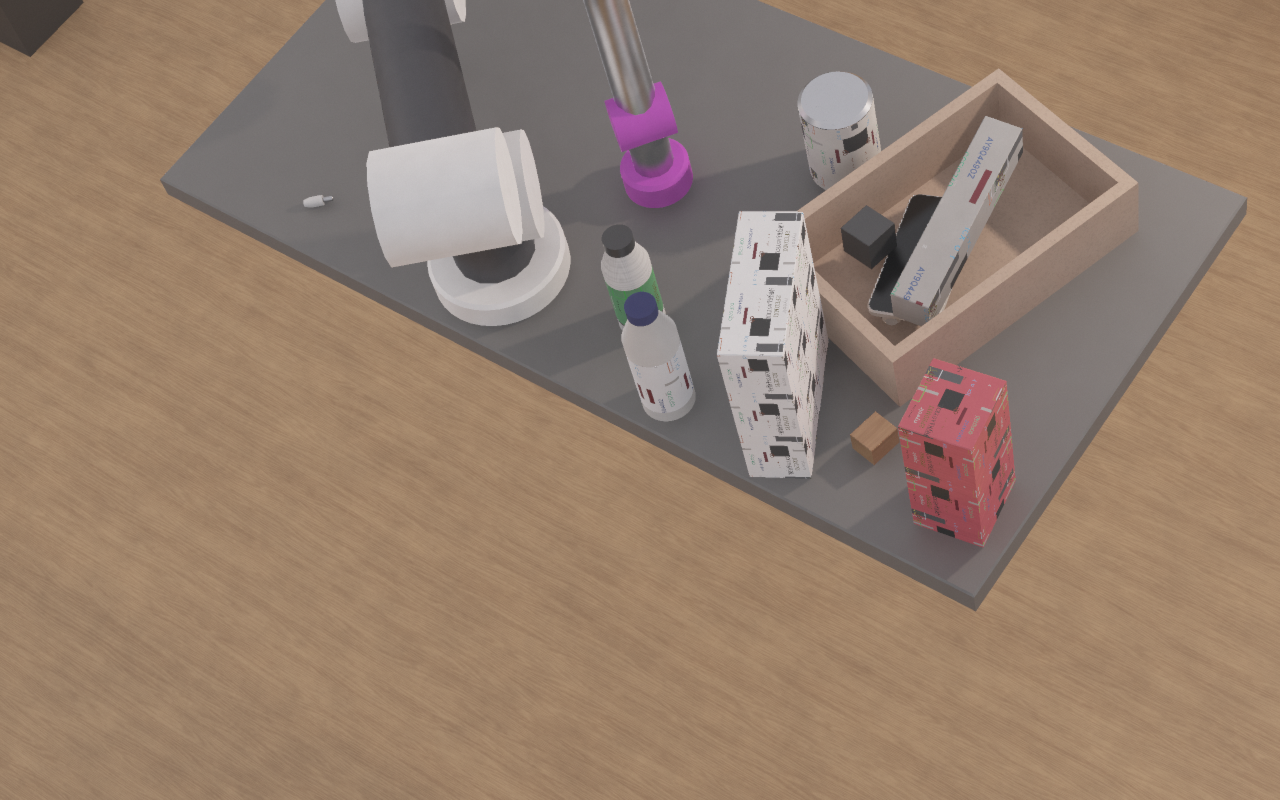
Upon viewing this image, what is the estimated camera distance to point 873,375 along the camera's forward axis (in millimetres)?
2248

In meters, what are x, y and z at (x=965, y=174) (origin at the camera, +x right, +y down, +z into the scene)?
(0.310, -0.215, 2.252)

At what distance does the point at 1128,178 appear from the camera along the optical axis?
2.242 metres

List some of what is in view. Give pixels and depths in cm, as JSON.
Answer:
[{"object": "box", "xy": [957, 222], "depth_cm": 223.1}, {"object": "plug", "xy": [317, 201], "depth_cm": 249.6}]

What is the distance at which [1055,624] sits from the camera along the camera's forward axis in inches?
122.14

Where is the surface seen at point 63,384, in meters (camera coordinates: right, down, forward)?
(-0.882, -0.024, 3.623)

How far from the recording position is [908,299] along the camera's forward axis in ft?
7.228

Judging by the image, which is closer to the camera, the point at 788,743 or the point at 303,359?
the point at 788,743

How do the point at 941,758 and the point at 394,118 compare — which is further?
the point at 941,758

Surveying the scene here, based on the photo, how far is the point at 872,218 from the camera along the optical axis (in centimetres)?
228.2

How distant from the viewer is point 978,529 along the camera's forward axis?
2114 mm

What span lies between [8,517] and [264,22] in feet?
3.222

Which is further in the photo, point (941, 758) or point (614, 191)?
point (941, 758)

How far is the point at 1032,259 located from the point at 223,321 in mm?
1743

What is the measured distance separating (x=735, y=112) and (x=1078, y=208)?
1.246ft

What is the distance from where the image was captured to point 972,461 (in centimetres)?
201.7

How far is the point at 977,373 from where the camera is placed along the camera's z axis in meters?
2.043

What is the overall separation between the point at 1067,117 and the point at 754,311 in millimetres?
1617
